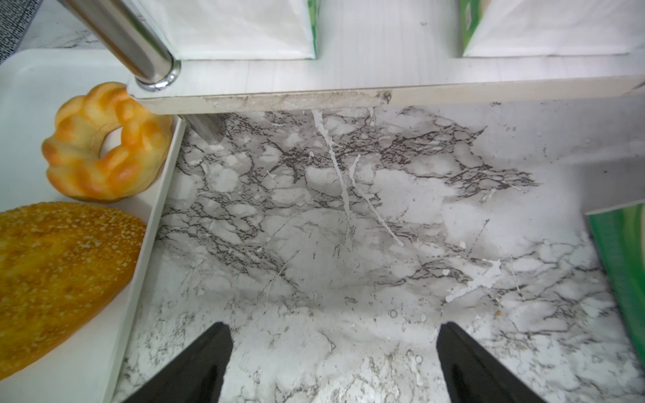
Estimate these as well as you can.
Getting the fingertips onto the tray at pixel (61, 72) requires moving 27.3 cm left, 9.7 cm up and 20.0 cm forward.
